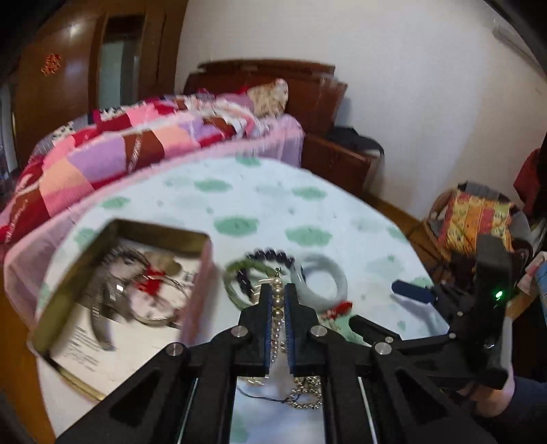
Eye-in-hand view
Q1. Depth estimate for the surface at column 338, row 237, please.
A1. 314 mm

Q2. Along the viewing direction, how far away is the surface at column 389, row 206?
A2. 1629 mm

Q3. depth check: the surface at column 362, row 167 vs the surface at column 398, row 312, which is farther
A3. The surface at column 362, row 167

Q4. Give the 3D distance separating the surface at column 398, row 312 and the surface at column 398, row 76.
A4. 1720 mm

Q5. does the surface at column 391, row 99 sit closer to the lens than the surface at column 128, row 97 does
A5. Yep

